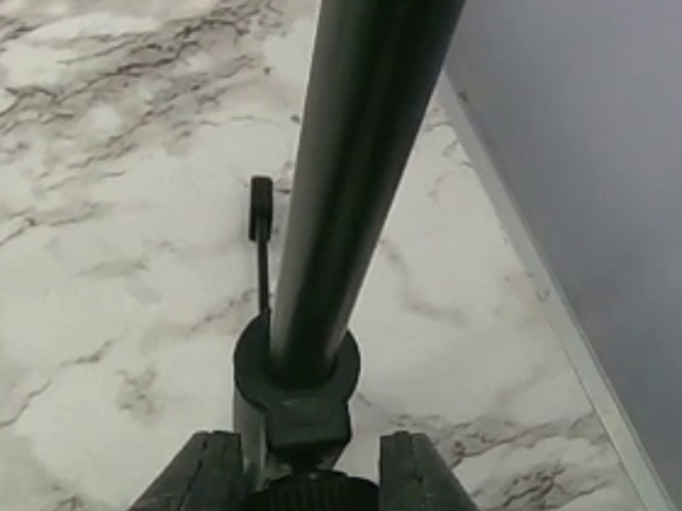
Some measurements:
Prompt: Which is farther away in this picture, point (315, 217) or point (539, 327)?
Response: Point (539, 327) is further away.

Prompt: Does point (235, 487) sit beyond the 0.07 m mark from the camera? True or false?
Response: True

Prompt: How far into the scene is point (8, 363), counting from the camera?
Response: Depth: 0.293 m.

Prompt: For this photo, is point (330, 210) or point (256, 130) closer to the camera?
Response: point (330, 210)

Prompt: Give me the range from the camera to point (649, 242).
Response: 0.340 m, roughly.

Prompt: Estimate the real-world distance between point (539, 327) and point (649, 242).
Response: They're about 0.049 m apart.

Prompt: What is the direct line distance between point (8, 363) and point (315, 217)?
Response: Around 0.219 m, point to point.

